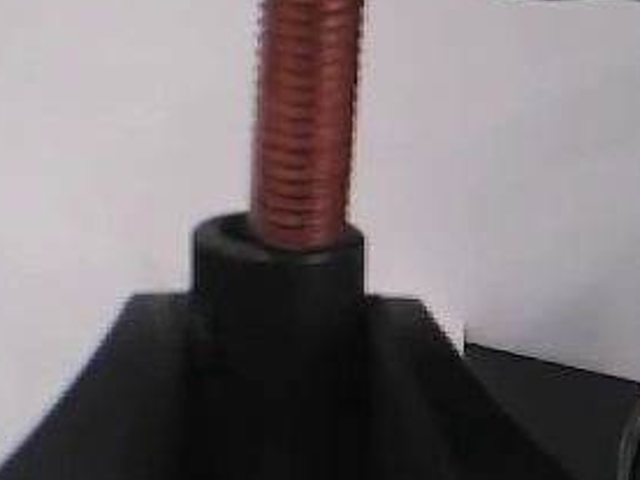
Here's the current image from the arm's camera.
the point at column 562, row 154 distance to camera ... 71.1 cm
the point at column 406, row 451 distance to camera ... 9.2 cm
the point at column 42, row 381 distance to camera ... 63.3 cm
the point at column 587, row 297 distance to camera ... 75.2 cm
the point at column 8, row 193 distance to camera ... 76.4 cm
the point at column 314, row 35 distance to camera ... 10.1 cm
